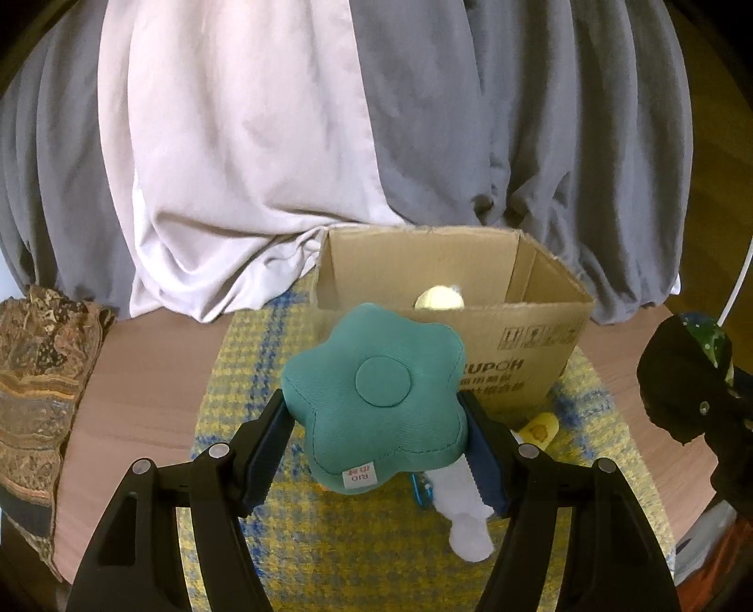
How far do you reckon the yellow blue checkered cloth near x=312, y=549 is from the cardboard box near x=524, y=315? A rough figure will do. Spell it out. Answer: ten inches
